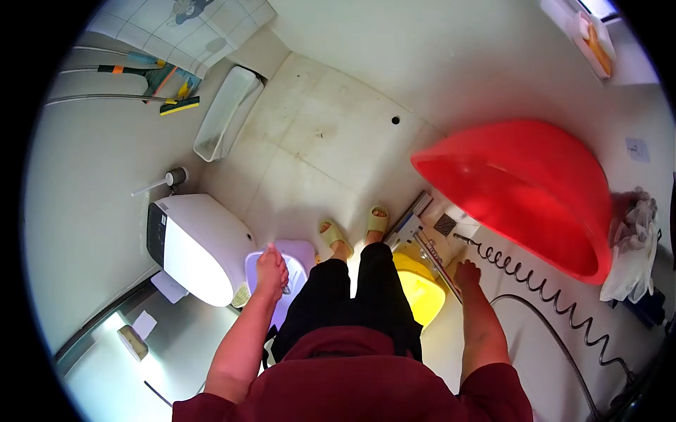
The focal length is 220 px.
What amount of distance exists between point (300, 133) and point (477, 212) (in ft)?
3.14

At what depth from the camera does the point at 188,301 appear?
97.4cm

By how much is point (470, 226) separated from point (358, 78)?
0.99m

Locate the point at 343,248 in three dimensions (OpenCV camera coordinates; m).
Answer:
(-0.068, 0.141, 1.090)

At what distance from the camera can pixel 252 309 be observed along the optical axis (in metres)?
0.35

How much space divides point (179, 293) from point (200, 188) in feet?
2.25

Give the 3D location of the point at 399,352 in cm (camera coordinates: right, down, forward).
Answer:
(8.0, 25.1, 35.3)

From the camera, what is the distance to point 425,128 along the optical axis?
1.01 meters

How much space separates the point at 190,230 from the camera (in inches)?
31.65

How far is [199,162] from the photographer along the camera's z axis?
3.441 ft

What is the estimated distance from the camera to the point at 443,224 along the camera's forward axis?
3.692 feet

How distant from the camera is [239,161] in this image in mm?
1078

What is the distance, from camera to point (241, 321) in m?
0.33

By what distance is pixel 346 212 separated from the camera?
1.13 meters

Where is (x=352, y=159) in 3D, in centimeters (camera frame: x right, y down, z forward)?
(-2.0, -30.5, 106.2)
